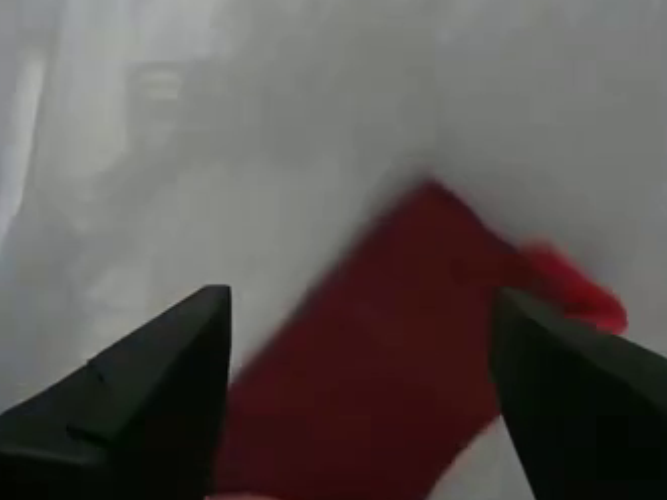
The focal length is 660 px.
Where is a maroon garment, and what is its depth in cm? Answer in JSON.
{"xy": [406, 347], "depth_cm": 19.7}
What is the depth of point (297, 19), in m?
0.177
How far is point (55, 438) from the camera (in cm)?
5.8
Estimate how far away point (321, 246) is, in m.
0.193
